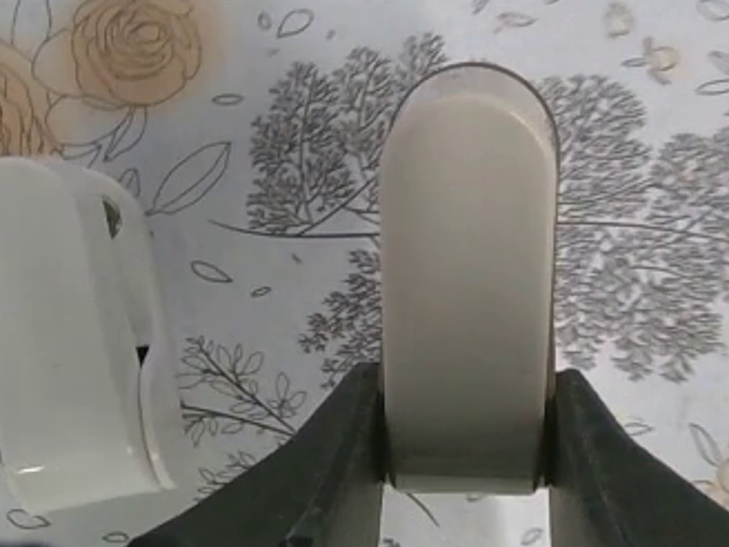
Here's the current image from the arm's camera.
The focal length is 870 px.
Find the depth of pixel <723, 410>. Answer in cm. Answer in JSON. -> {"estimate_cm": 19.0}
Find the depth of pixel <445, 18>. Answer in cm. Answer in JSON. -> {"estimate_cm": 19.2}
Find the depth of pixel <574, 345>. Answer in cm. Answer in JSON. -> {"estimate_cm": 19.0}
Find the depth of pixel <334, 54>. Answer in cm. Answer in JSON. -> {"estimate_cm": 19.2}
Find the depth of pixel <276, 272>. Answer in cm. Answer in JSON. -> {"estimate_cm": 19.0}
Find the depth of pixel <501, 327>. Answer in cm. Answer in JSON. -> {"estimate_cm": 11.2}
